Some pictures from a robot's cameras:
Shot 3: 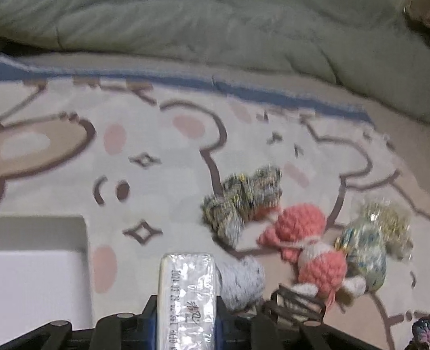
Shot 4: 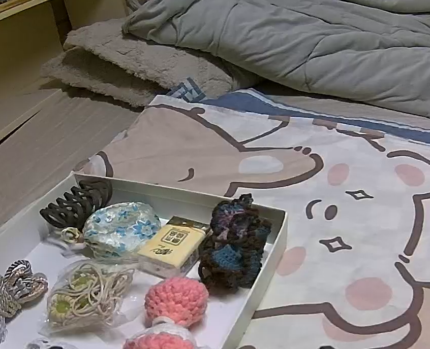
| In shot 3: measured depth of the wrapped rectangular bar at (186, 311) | 4.3 inches |
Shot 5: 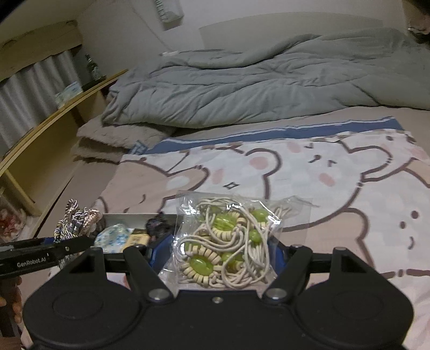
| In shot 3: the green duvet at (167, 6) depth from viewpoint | 22.9 inches |
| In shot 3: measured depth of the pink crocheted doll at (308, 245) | 12.0 inches |
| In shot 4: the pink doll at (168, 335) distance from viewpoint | 10.7 inches |
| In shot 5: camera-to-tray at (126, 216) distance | 16.7 inches |
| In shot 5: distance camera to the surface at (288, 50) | 31.1 inches |
